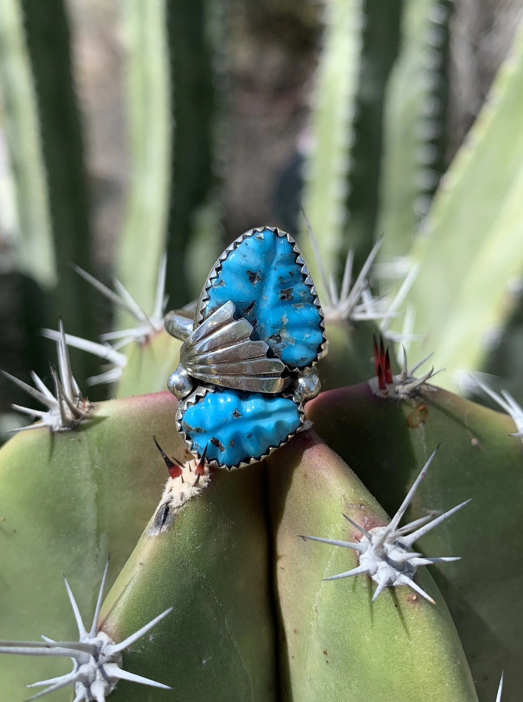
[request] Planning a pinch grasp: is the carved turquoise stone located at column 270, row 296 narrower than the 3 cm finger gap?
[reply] yes
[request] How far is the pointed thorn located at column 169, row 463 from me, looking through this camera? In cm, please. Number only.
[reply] 11.9
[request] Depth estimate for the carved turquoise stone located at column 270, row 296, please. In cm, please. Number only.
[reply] 13.1
